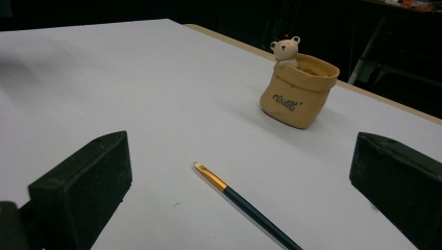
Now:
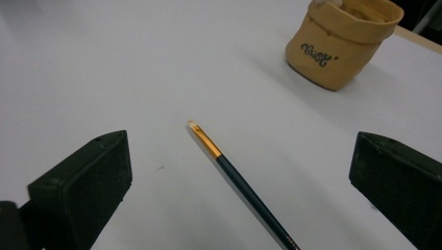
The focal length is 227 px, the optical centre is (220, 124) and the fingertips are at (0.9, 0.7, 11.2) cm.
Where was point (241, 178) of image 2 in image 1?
[248, 203]
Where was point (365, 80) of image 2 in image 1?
[324, 119]
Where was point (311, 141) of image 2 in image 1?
[296, 168]
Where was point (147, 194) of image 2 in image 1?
[168, 227]
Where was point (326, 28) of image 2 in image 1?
[290, 82]
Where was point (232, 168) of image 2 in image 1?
[239, 196]
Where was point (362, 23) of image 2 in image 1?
[314, 77]
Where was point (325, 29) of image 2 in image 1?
[289, 83]
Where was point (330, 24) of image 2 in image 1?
[293, 79]
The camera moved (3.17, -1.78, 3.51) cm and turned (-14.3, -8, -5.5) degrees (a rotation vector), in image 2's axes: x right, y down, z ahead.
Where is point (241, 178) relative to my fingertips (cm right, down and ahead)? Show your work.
In image 1: (248, 203)
Lens distortion: small
Without the rotation = (248, 203) rotated by (14.3, 8, 5.5) degrees = (274, 148)
Shift in x = 274 - 241 = 33 px
Pixels from centre = 274 - 220 = 54 px
Depth = (focal length · move right - pixels from centre · move ahead) / shift = (227 · 3.17 - 54 · 3.51) / 33 = (719.59 - 189.54) / 33 = 530.05 / 33 = 16.1 cm
Right of the camera = (x - centre x) · depth / focal length = (241 - 220) · 16.1 / 227 = 1.5 cm
Down from the camera = (y - centre y) · depth / focal length = (178 - 124) · 16.1 / 227 = 3.8 cm
Offset = (right, down, depth) - fingertips = (1.5, 3.8, 16.1) - (0.9, 0.7, 11.2) = (0.6, 3.1, 4.9) cm
Between the fingers? no
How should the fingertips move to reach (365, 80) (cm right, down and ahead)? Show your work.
In image 1: (324, 119)
Lens distortion: small
Without the rotation = (324, 119) rotated by (14.3, 8, 5.5) degrees = (373, 71)
Shift in y = 71 - 80 = -9 px, too small to triangulate
Depth by eye ≈ 25.9 cm
Right of the camera ≈ 16.7 cm
Down from the camera ≈ -5.1 cm
Offset = (right, down, depth) - fingertips = (16.7, -5.1, 25.9) - (0.9, 0.7, 11.2) = (15.8, -5.8, 14.7) cm
Between the fingers? no
